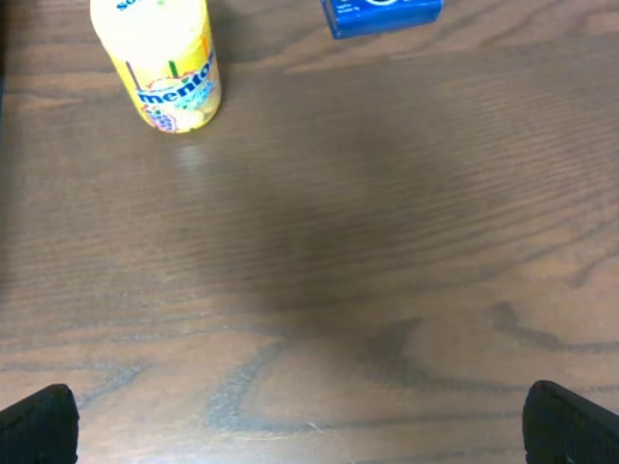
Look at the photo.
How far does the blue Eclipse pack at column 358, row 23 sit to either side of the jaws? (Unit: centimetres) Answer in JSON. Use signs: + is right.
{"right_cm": 4.3}
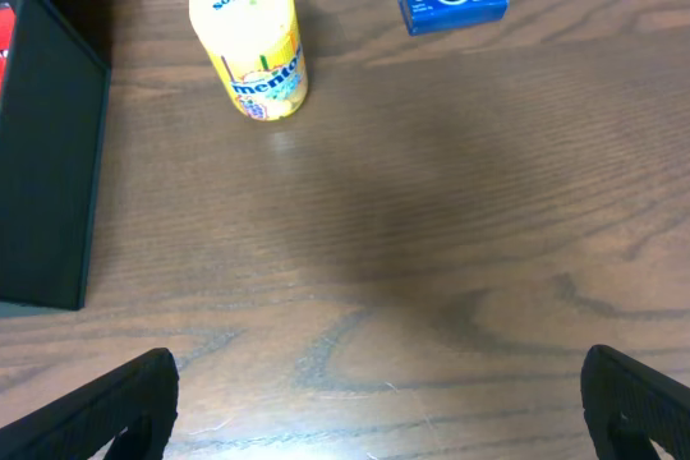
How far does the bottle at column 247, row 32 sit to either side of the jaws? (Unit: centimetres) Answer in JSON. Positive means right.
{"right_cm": -6.8}
